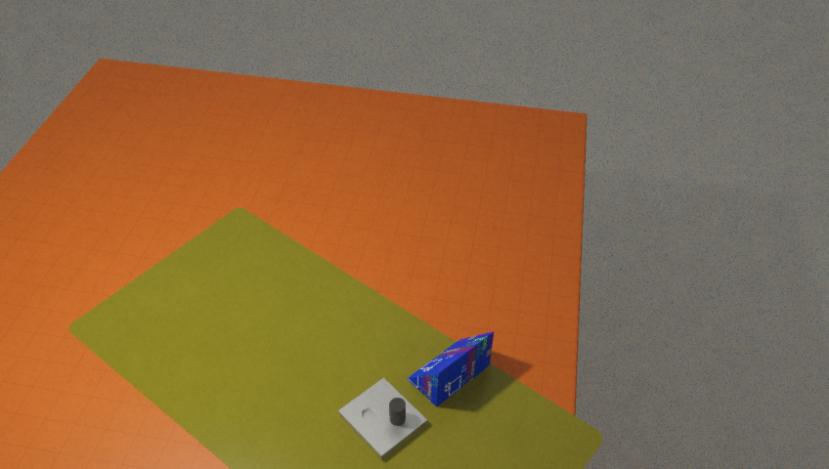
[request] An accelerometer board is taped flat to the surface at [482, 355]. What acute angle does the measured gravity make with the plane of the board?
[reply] About 0 degrees
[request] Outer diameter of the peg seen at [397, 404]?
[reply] About 0.019 metres
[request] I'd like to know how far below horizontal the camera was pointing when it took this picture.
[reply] About 45 degrees
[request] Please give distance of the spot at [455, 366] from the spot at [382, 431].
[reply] About 0.111 metres
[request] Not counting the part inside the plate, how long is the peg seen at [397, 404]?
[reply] About 0.030 metres
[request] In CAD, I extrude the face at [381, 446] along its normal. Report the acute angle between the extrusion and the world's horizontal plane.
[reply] About 89 degrees
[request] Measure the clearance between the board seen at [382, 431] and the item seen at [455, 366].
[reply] About 0.024 metres
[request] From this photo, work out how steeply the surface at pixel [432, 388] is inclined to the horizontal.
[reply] About 90 degrees
